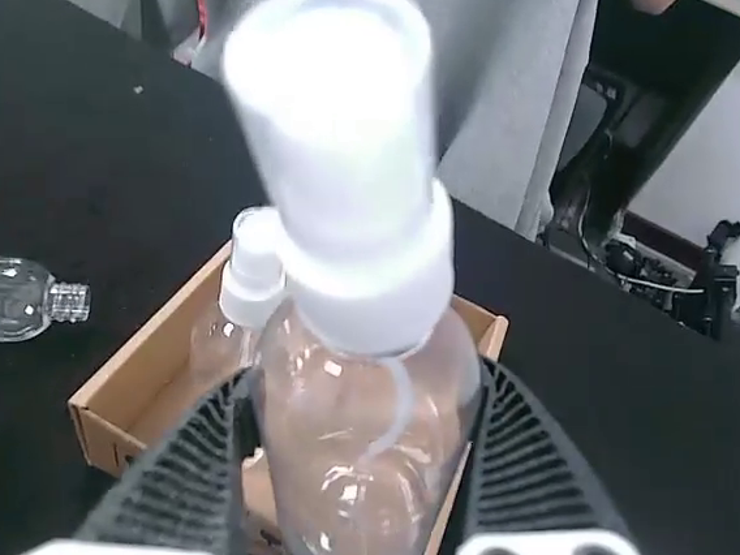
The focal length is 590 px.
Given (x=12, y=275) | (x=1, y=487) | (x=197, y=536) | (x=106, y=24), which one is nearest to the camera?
(x=197, y=536)

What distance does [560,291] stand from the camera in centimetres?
40.6

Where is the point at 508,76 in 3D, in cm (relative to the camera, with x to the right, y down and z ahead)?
(12.7, -18.5, 54.3)

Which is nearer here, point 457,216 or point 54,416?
point 54,416

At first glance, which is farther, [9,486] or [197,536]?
[9,486]

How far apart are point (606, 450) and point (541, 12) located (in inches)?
14.33

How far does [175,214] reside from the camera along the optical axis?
366mm

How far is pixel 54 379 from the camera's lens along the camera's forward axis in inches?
11.17

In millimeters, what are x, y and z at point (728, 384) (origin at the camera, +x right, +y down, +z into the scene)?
(235, 70, 388)

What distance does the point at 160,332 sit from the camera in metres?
0.264

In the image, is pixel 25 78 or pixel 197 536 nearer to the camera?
pixel 197 536

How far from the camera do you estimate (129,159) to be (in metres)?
0.388

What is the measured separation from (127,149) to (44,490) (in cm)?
22.6

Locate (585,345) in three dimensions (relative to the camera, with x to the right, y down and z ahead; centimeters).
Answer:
(13.8, 4.4, 37.9)

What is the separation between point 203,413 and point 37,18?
1.576 ft

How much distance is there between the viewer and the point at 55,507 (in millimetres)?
250

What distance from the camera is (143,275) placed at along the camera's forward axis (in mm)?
333

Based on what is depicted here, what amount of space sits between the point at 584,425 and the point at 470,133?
324mm

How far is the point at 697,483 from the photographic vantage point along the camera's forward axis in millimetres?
333

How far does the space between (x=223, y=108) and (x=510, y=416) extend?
396mm

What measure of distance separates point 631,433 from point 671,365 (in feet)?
0.229

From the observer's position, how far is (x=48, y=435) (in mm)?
267

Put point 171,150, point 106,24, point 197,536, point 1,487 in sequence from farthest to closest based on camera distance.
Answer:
point 106,24 → point 171,150 → point 1,487 → point 197,536
